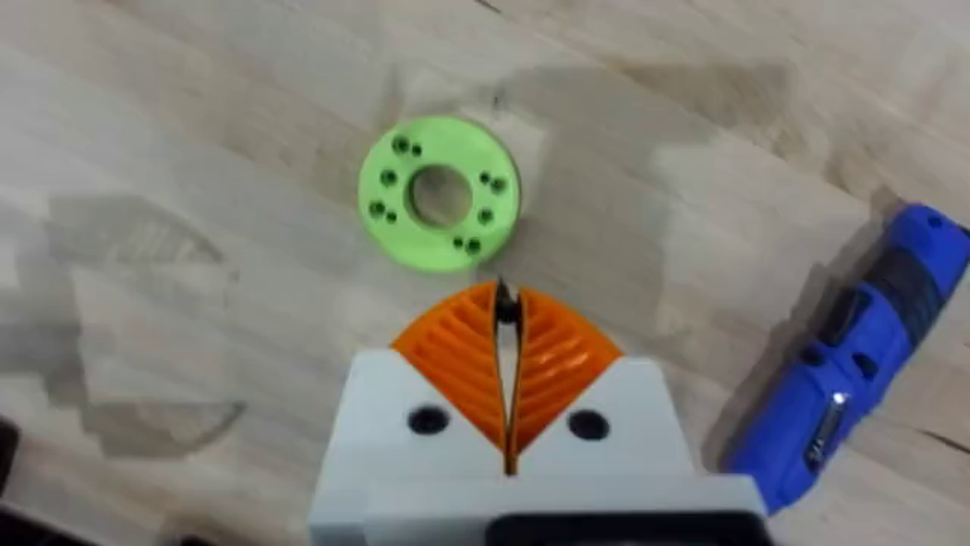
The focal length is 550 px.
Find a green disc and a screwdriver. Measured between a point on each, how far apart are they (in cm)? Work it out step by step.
Green disc: pixel (441, 193), depth ~ 32.1 cm
Screwdriver: pixel (849, 364), depth ~ 31.1 cm
Gap in the image plane ~ 25.0 cm
Depth gap = 32.1 - 31.1 = 1.0 cm
Straight-line distance = sqrt(gap in the image plane**2 + depth gap**2) = sqrt(25.0**2 + 1.0**2) = 25.0 cm
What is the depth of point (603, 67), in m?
0.30
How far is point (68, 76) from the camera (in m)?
0.31
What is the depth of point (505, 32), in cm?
30.0
